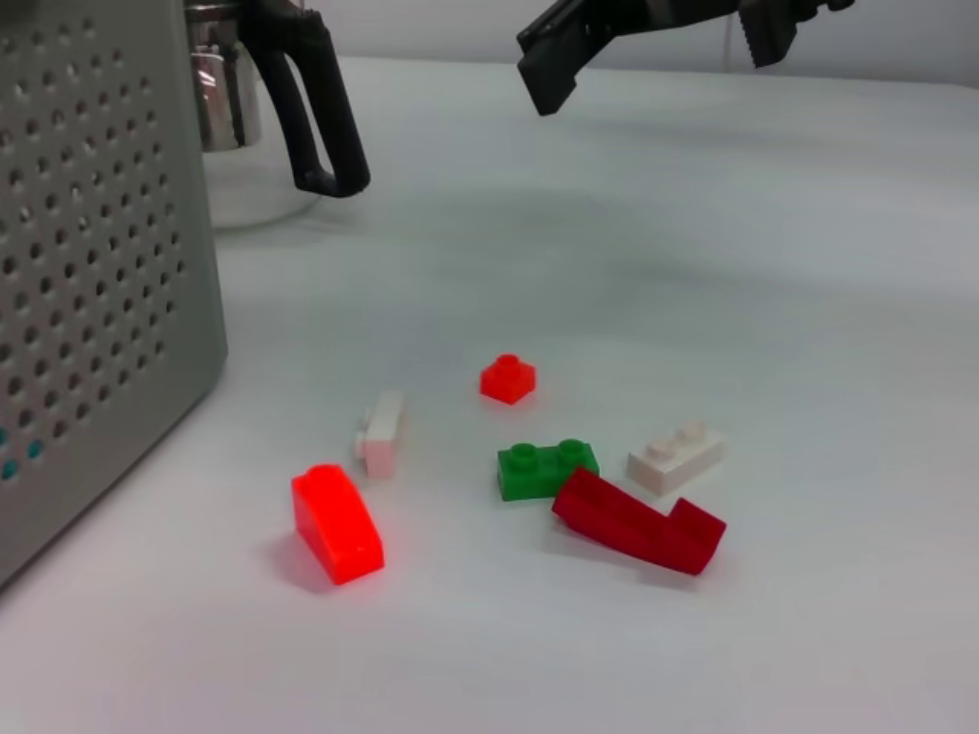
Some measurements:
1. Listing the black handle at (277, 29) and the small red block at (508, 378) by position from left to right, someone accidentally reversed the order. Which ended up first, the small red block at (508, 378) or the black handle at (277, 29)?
the small red block
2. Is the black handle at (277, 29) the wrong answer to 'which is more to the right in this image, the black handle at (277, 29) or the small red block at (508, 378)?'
yes
